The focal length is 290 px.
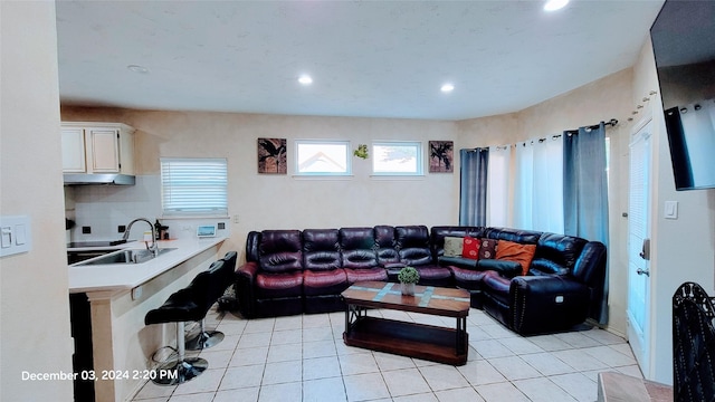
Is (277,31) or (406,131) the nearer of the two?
(277,31)

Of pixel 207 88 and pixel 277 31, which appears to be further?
pixel 207 88

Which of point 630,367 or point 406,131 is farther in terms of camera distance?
point 406,131

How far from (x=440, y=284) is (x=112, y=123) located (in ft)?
15.9

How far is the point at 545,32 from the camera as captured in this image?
7.53 ft

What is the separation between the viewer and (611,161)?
3217 millimetres

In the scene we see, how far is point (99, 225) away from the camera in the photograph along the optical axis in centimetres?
411

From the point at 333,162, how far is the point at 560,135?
124 inches

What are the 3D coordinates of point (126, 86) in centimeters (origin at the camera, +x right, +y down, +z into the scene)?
(-258, -128, 329)

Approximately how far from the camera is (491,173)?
4688mm

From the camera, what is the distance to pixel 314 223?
15.3ft

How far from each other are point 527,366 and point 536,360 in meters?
0.18

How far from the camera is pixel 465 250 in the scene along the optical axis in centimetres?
436

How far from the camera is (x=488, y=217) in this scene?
475cm

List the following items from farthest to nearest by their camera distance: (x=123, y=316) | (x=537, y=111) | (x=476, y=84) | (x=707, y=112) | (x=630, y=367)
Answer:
(x=537, y=111) > (x=476, y=84) > (x=630, y=367) > (x=123, y=316) > (x=707, y=112)

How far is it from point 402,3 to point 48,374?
2.49 meters

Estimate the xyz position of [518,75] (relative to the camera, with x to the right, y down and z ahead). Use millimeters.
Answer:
(1711, -1332, 3119)

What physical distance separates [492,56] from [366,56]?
1.14m

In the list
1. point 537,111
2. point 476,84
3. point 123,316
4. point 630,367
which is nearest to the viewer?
point 123,316

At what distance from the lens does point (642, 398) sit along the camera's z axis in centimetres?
114

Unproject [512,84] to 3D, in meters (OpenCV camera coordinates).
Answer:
(1.77, -1.34, 3.38)

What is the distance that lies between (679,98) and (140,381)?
385 cm

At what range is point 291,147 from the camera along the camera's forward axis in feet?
15.0
